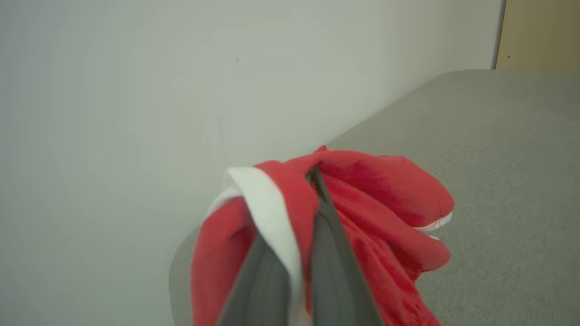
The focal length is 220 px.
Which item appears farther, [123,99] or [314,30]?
[314,30]

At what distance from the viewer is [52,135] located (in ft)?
0.99

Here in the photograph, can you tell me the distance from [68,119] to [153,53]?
0.507 feet

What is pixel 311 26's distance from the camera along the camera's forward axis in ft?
1.36

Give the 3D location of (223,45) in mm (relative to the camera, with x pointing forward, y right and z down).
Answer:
(360, -111, -190)

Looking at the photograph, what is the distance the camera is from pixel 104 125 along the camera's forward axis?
33.0 centimetres

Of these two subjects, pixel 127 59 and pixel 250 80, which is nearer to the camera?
pixel 127 59

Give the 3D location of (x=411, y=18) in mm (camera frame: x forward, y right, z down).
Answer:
(517, 285, -339)

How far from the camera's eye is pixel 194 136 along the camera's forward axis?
1.329 feet

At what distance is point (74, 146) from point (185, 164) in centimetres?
16.3

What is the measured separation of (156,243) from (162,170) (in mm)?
142

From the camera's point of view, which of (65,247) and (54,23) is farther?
(65,247)

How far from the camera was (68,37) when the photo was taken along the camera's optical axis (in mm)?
265

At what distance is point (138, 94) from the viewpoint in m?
0.33

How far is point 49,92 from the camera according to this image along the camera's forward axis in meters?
0.28

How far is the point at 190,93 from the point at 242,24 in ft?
0.47

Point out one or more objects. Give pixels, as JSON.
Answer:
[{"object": "seat", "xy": [508, 149]}]

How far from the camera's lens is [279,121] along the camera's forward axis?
1.552ft
